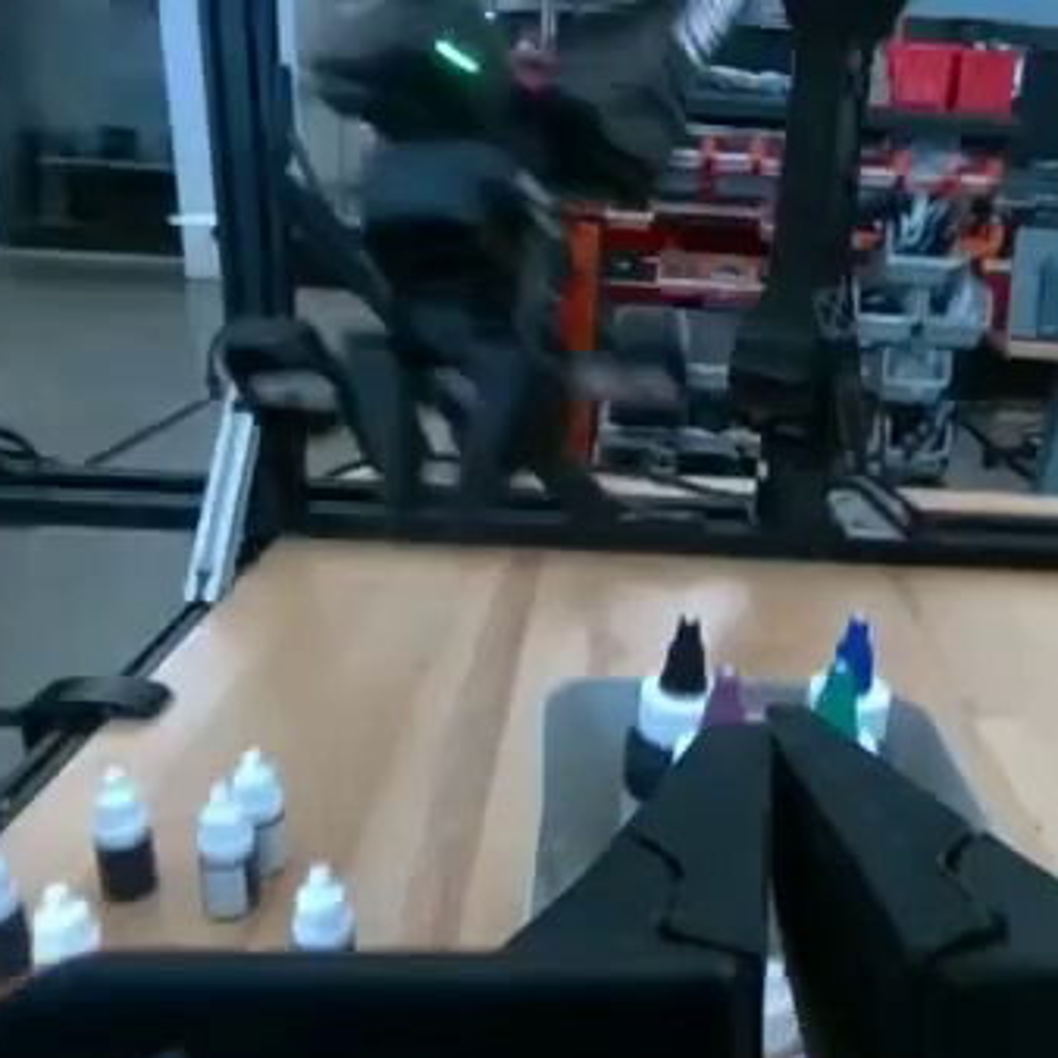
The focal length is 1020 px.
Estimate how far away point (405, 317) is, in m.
0.393
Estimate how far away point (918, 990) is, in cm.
6.0
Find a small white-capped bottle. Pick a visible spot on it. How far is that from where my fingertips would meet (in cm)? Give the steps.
Where the fingertips would meet: at (764, 741), depth ≈ 10.9 cm
Small white-capped bottle: at (255, 784), depth ≈ 36.4 cm
Ahead = object depth - fingertip depth = 36.4 - 10.9 = 25.5 cm
Right of the fingertips ≈ -15.9 cm
Down from the fingertips ≈ 5.9 cm
Straight-line distance = √(ahead² + right² + down²) = √(25.5² + (-15.9)² + 5.9²) = 30.6 cm
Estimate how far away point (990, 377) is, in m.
2.469
